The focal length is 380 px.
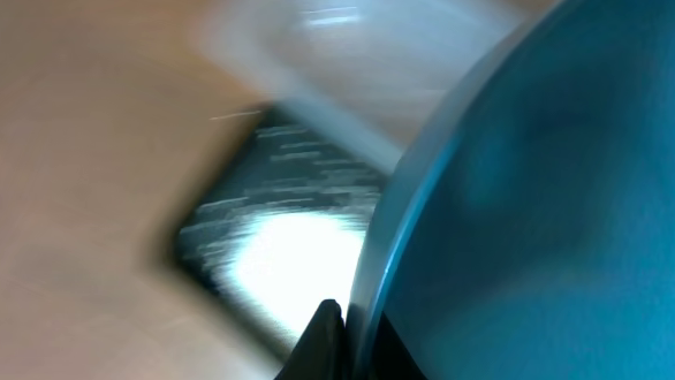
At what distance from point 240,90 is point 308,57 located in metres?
0.078

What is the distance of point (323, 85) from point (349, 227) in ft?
0.474

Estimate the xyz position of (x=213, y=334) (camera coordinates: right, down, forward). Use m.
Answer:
(-0.114, 0.133, 0.348)

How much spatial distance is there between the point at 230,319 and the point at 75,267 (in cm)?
17.0

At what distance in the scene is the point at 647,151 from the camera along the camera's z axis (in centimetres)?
12.1

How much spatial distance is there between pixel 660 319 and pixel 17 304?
504mm

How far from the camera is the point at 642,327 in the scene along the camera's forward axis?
5.26 inches

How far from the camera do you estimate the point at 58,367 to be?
1.188 feet

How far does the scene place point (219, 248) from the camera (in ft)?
1.183

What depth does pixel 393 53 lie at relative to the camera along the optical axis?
1.202 ft

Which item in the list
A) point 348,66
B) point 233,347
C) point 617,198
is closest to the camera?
point 617,198

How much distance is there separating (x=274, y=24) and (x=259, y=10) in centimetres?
2.1

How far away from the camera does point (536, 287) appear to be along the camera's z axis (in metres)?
0.125

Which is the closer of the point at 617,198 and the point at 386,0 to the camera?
the point at 617,198

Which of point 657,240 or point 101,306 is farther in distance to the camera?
point 101,306

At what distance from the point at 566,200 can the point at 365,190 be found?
0.782 ft

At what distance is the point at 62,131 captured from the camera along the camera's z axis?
408mm

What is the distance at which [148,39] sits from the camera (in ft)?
1.346

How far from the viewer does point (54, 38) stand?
43.0cm

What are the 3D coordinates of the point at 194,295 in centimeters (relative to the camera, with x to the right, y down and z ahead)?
(-13.5, 9.9, 35.7)

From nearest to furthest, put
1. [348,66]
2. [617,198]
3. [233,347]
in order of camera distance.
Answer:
1. [617,198]
2. [233,347]
3. [348,66]

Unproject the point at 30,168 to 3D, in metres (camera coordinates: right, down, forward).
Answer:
(-0.326, -0.023, 0.404)

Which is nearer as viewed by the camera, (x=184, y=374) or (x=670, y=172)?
(x=670, y=172)
